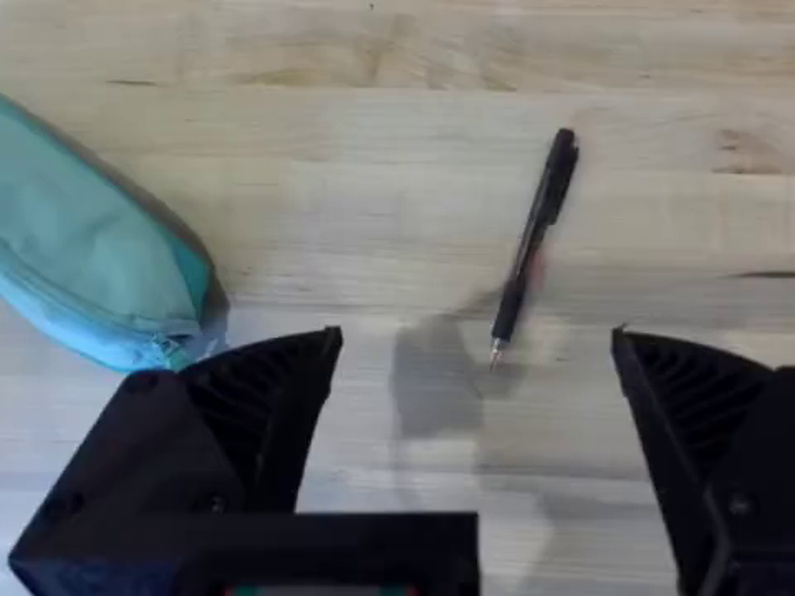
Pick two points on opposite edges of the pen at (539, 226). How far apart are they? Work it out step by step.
Real size ~ 14.2 cm
Opposite edges: (494, 362), (571, 131)
Size in pixels = sqrt((571 - 494)**2 + (362 - 131)**2) = 243 px
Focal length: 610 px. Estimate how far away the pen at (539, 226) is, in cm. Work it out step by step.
Depth = focal length * real size / size in pixels = 610 * 14.2 / 243 = 35.6 cm
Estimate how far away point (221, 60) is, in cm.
37.1
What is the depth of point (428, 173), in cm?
36.4
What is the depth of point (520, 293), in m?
0.351
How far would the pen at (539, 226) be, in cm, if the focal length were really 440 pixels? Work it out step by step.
Depth = focal length * real size / size in pixels = 440 * 14.2 / 243 = 25.7 cm
